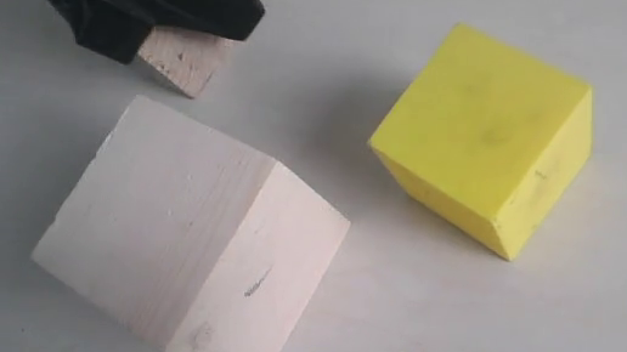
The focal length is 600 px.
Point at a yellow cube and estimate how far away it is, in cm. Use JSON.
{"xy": [484, 138], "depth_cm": 21.7}
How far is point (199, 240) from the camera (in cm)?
22.2
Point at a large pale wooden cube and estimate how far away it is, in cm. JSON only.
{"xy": [185, 232], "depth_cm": 22.3}
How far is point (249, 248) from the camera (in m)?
0.23
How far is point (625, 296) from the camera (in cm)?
24.4
